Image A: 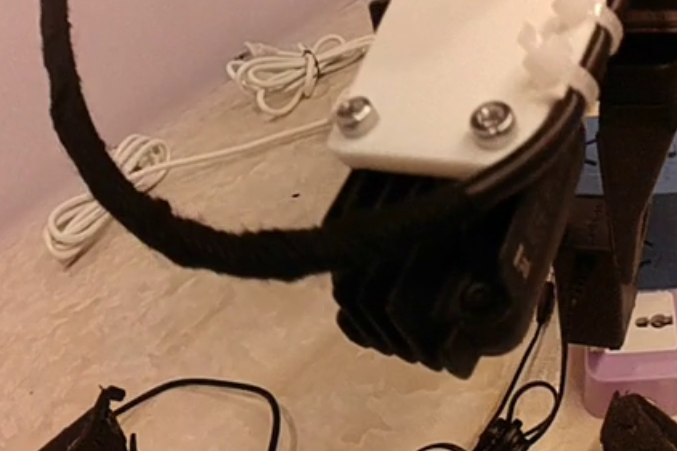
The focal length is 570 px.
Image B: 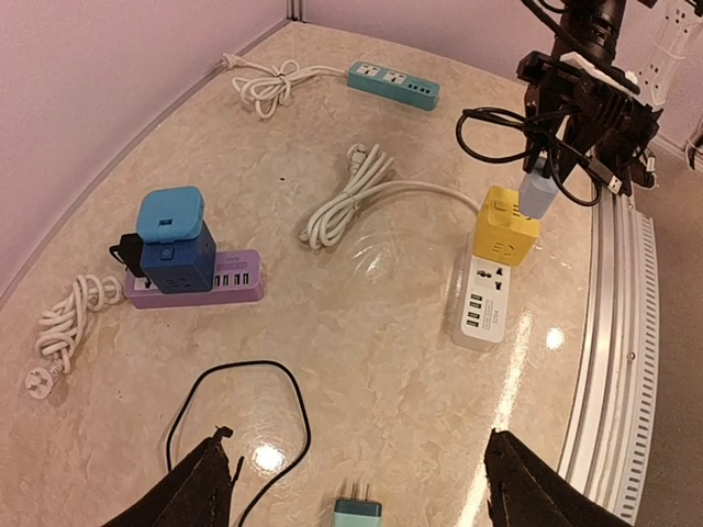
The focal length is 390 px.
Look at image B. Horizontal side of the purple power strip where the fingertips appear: right
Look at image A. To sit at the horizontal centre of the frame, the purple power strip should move left.
